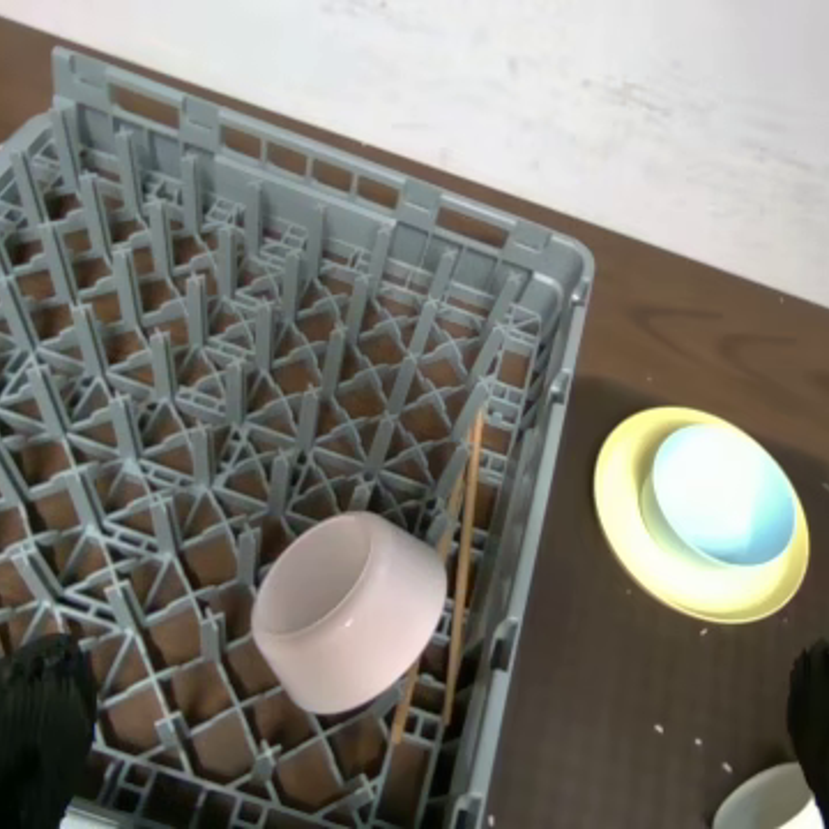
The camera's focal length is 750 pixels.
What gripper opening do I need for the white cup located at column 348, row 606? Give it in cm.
10.7 cm.

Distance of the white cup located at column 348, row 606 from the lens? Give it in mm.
394 mm.

